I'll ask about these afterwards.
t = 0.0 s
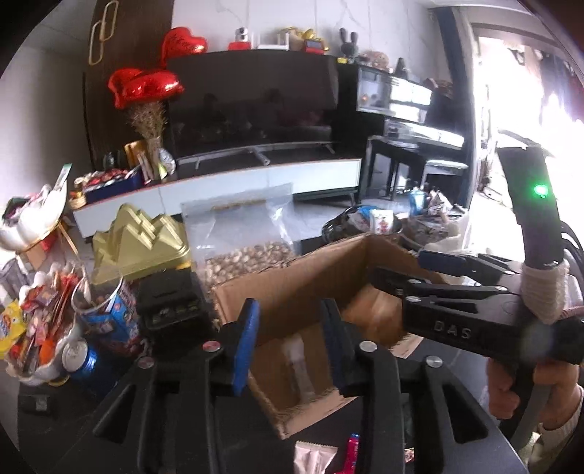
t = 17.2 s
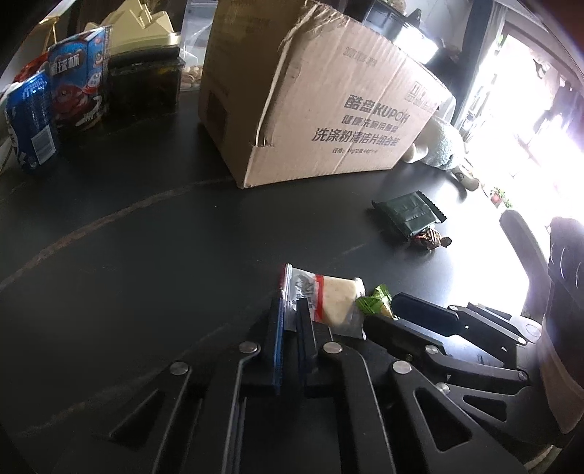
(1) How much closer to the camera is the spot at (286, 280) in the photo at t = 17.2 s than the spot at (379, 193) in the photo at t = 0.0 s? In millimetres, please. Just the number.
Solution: 1781
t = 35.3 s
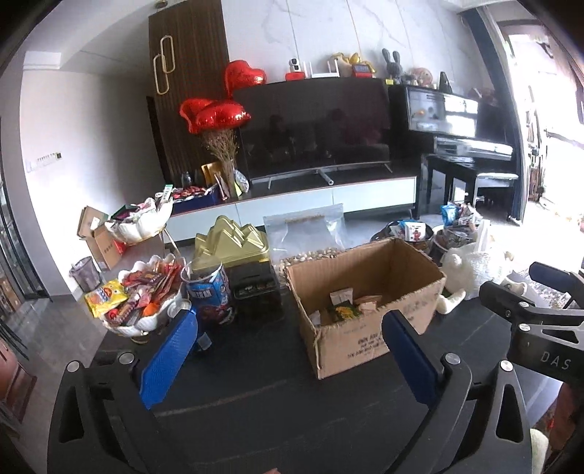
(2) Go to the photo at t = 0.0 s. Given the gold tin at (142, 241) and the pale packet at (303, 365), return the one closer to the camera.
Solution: pale packet
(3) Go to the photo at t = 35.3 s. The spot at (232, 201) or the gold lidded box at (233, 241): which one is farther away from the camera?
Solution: spot at (232, 201)
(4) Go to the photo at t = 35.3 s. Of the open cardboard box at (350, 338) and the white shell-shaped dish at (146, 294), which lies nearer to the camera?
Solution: open cardboard box
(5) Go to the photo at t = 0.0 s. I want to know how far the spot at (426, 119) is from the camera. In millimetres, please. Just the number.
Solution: 1575
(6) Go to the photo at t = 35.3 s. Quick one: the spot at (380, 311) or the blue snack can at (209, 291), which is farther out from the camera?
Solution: blue snack can at (209, 291)
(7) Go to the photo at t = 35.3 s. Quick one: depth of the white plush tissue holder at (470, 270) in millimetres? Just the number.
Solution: 375
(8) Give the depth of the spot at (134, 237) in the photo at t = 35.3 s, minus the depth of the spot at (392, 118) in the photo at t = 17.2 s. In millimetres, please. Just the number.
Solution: 250
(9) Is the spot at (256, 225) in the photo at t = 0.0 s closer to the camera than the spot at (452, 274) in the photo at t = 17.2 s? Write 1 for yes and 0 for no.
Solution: 0
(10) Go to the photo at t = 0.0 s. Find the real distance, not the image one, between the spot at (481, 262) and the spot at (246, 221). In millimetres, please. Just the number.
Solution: 359
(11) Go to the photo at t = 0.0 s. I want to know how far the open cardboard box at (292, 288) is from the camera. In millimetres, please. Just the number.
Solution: 268
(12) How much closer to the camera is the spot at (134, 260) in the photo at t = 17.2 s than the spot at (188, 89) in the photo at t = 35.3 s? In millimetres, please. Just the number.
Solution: 1176
